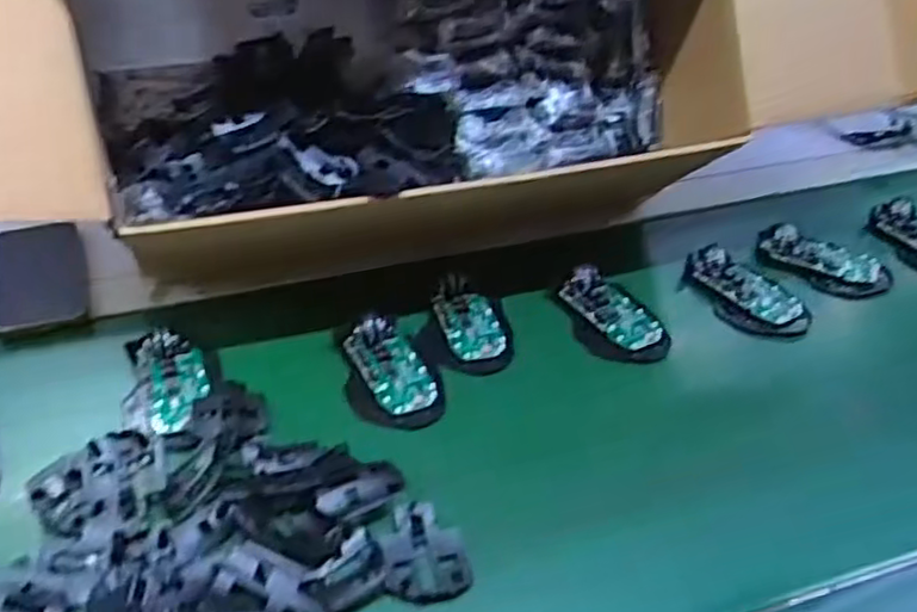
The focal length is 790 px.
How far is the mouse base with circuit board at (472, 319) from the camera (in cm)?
66.0
